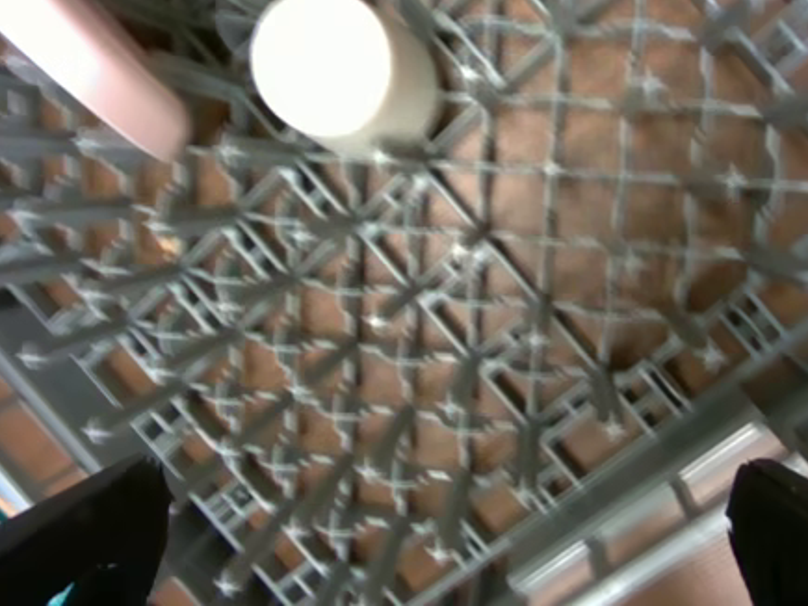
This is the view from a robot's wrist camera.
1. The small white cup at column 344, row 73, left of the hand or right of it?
left
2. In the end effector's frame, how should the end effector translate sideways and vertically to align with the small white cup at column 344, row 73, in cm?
4.3 cm left; 4.2 cm up
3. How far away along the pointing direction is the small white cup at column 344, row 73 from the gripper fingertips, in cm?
18.0 cm
